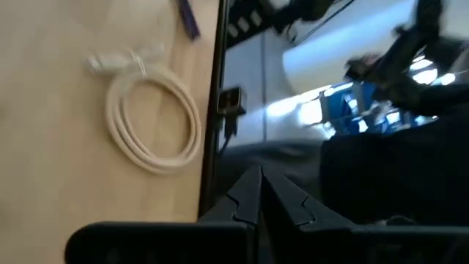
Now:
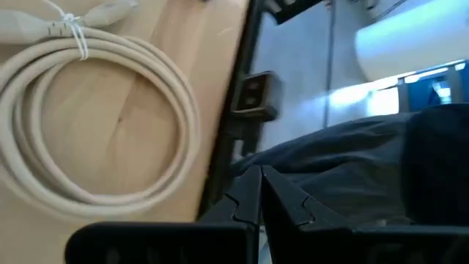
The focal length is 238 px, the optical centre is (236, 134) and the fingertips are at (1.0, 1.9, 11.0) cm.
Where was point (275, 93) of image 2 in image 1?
[243, 99]
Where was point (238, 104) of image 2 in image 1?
[218, 108]
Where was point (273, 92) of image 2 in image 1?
[243, 99]
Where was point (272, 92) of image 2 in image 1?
[242, 98]
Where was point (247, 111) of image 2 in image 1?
[225, 112]
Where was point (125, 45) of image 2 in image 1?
[162, 71]
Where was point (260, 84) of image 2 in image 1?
[233, 93]
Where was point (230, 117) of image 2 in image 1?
[214, 116]
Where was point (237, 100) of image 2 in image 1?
[217, 105]
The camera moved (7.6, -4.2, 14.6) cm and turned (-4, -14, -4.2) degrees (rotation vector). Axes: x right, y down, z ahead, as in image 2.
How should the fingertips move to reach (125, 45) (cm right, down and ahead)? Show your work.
In image 1: (162, 71)
Lens distortion: small
Without the rotation = (162, 71) rotated by (4, 14, 4.2) degrees = (227, 53)
Shift in x = 227 - 125 = 102 px
Pixels from centre = 227 - 236 = -9 px
Depth = (focal length * move right - pixels from centre * move ahead) / shift = (238 * 7.6 - (-9) * 14.6) / 102 = (1808.8 - (-131.4)) / 102 = 1940.2 / 102 = 19.0 cm
Right of the camera = (x - centre x) * depth / focal length = (125 - 236) * 19.0 / 238 = -8.9 cm
Down from the camera = (y - centre y) * depth / focal length = (45 - 134) * 19.0 / 238 = -7.1 cm
Offset = (right, down, depth) - fingertips = (-8.9, -7.1, 19.0) - (1.0, 1.9, 11.0) = (-9.9, -9.0, 8.0) cm
If I closed now, would that point be between the fingertips? no
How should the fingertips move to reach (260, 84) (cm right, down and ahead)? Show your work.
In image 1: (233, 93)
Lens distortion: small
Without the rotation = (233, 93) rotated by (4, 14, 4.2) degrees = (296, 76)
Shift in x = 296 - 260 = 36 px
Pixels from centre = 296 - 236 = 60 px
Depth = (focal length * move right - pixels from centre * move ahead) / shift = (238 * 7.6 - 60 * 14.6) / 36 = (1808.8 - 876) / 36 = 932.8 / 36 = 25.9 cm
Right of the camera = (x - centre x) * depth / focal length = (260 - 236) * 25.9 / 238 = 2.6 cm
Down from the camera = (y - centre y) * depth / focal length = (84 - 134) * 25.9 / 238 = -5.4 cm
Offset = (right, down, depth) - fingertips = (2.6, -5.4, 25.9) - (1.0, 1.9, 11.0) = (1.6, -7.3, 14.9) cm
If I closed now, would that point be between the fingertips? no
